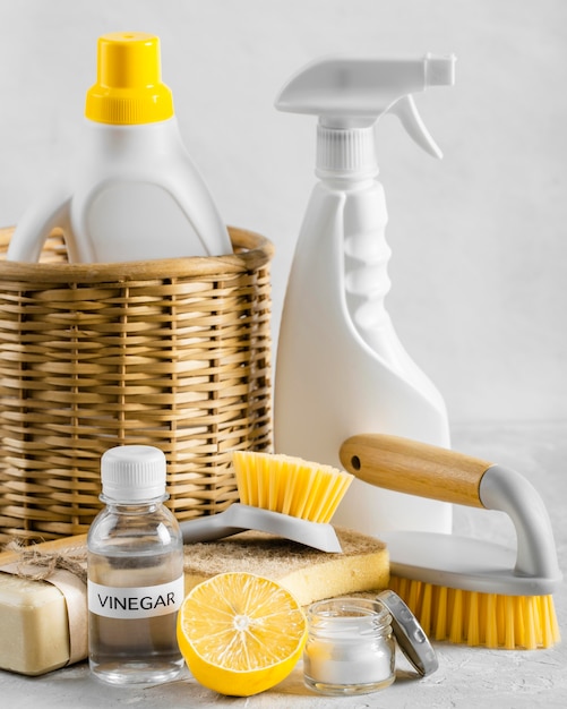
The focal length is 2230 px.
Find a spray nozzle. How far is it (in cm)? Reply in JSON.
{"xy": [364, 97], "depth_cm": 125.1}
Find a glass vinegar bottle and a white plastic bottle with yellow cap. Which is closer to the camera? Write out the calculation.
Glass vinegar bottle: pixel (135, 572), depth ~ 111.8 cm
White plastic bottle with yellow cap: pixel (126, 173), depth ~ 123.0 cm
Compare the depths: 111.8 < 123.0
Answer: glass vinegar bottle
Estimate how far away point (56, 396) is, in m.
1.226
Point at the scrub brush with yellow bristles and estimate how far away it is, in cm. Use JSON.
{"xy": [466, 563], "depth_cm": 118.8}
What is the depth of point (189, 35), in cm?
157.5
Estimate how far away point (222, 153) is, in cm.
159.9
